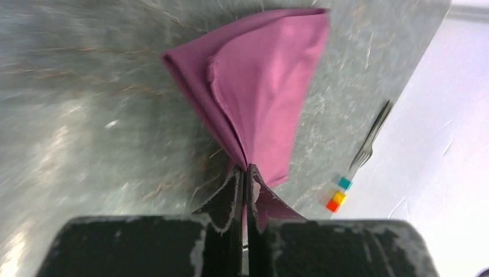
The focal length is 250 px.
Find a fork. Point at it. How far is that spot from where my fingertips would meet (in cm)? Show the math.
Where the fingertips would meet: at (245, 170), depth ≈ 14.9 cm
Fork: at (365, 152), depth ≈ 68.4 cm
Ahead = object depth − fingertip depth = 68.4 − 14.9 = 53.5 cm
Right of the fingertips ≈ 32.6 cm
Down from the fingertips ≈ 1.8 cm
Straight-line distance = √(ahead² + right² + down²) = √(53.5² + 32.6² + 1.8²) = 62.7 cm
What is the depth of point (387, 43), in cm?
46.1
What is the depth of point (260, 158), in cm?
31.0
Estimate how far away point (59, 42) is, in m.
0.133
